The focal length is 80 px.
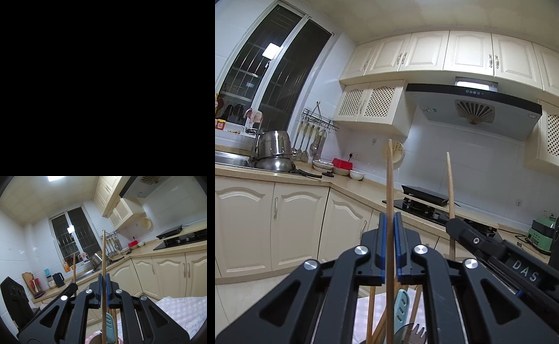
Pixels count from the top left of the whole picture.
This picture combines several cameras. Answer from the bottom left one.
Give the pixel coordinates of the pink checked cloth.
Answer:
[181, 309]

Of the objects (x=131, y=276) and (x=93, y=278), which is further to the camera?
(x=131, y=276)

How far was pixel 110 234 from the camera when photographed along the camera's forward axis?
1.672m

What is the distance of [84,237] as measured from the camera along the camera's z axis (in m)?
1.640

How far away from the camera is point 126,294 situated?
0.071 m

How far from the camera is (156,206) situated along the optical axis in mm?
818

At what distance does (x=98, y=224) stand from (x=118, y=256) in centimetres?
80.4

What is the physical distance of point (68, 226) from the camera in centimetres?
156.8

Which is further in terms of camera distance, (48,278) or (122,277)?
(48,278)

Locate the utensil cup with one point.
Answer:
[96, 337]

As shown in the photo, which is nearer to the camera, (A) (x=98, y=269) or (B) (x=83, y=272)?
(A) (x=98, y=269)

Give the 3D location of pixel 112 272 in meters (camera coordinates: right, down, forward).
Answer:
(0.109, 0.231, 1.040)

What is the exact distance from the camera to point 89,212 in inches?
63.49

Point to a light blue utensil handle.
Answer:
(110, 328)

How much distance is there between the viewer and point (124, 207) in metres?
1.062

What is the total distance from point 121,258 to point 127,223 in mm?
806

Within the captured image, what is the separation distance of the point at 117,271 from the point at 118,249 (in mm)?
711

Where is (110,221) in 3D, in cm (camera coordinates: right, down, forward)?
(13.3, -76.4, 169.7)

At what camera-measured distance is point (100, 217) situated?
1663 mm
